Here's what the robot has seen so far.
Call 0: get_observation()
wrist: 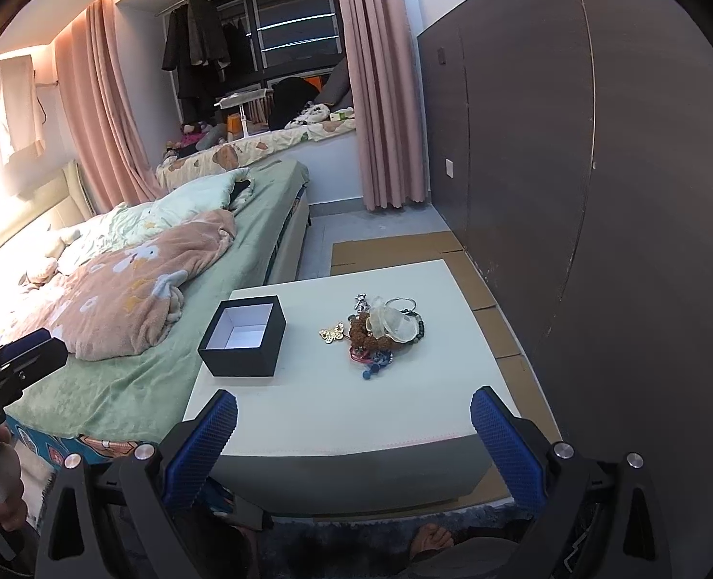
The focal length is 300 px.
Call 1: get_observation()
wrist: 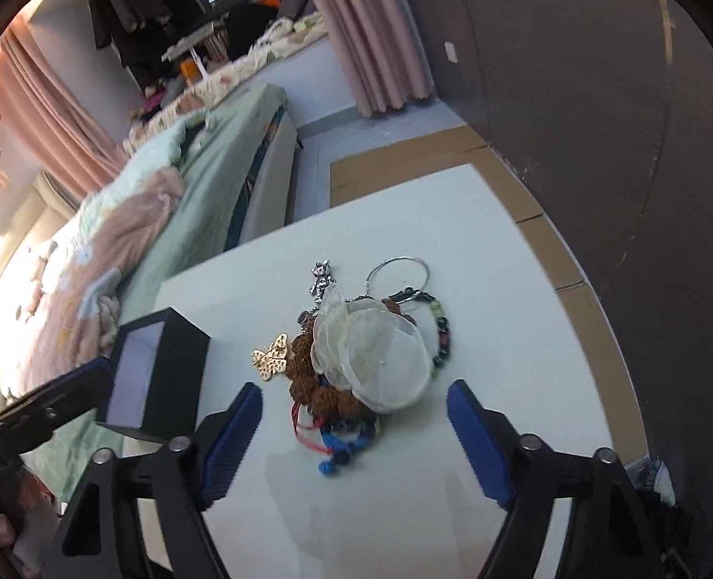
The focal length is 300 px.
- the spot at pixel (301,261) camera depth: 29 cm
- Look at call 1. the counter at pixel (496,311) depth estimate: 19 cm
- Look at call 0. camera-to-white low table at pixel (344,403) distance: 35 cm
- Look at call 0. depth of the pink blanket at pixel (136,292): 52 cm
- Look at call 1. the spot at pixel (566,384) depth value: 14 cm
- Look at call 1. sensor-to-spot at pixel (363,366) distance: 16 cm
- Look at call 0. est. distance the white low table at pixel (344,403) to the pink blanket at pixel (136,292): 51 cm
